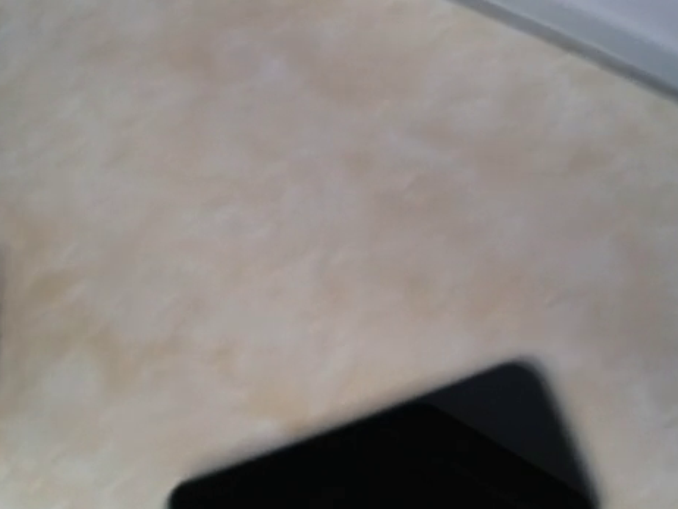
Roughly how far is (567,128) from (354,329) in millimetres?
133

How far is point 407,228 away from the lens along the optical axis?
0.306 meters

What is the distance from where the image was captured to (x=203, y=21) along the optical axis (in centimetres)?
35.5

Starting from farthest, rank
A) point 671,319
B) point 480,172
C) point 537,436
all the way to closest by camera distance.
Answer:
point 480,172 > point 671,319 > point 537,436

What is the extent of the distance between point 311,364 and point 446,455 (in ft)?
0.202

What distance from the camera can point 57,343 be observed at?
28.9 cm

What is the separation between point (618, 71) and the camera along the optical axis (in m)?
0.337

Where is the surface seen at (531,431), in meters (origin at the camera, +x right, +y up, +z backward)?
(0.070, -0.065, -0.264)

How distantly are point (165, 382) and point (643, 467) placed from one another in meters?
0.185

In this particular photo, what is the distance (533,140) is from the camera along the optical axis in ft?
1.055

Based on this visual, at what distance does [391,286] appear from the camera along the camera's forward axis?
0.296 m

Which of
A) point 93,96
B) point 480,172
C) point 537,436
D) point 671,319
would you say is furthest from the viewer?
point 93,96

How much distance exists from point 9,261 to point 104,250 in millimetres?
43

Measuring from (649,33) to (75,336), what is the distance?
0.309 m

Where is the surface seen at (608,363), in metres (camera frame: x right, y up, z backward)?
(0.105, -0.042, -0.280)

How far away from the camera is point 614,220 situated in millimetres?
305

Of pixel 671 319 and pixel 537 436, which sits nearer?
pixel 537 436

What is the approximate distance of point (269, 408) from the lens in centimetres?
27.7

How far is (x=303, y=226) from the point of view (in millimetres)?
308

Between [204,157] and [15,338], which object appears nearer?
[15,338]

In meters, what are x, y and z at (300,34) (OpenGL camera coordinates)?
(-0.019, 0.105, -0.349)

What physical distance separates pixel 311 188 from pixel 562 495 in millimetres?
158

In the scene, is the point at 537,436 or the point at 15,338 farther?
the point at 15,338
